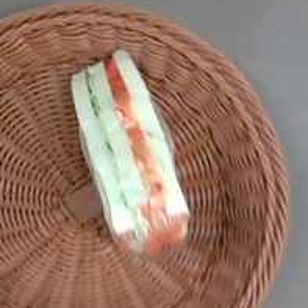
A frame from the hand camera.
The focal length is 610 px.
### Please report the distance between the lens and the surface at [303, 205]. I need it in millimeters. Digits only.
489

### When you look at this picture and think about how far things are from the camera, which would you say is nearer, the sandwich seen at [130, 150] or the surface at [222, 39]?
sandwich seen at [130, 150]

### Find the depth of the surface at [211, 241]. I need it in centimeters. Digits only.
47.5

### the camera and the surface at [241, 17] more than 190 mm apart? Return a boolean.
true

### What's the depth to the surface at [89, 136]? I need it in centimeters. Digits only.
40.4

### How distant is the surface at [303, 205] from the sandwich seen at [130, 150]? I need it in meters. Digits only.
0.175

